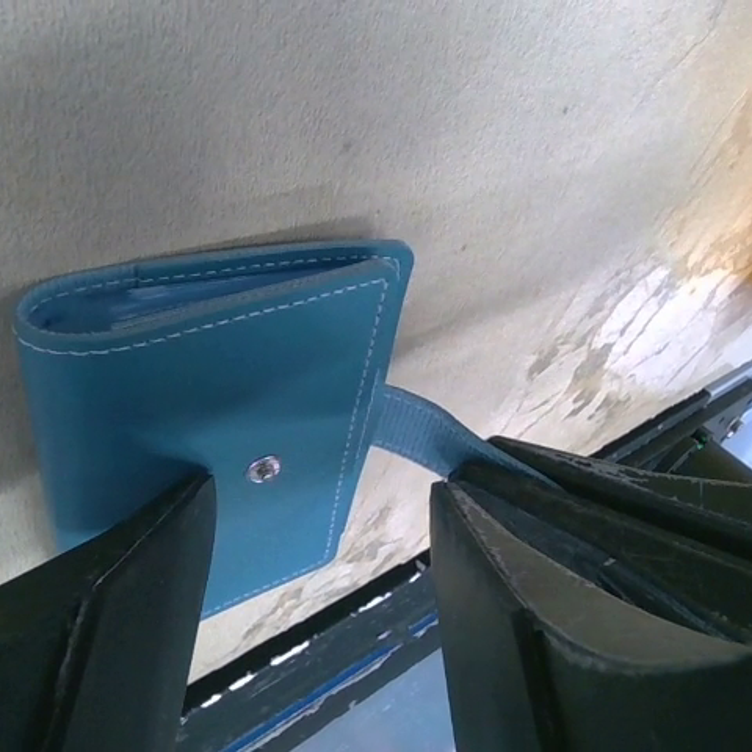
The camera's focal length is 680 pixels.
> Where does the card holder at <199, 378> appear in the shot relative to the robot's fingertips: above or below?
above
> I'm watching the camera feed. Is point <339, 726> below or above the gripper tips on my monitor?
below
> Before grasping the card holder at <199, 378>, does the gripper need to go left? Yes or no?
yes
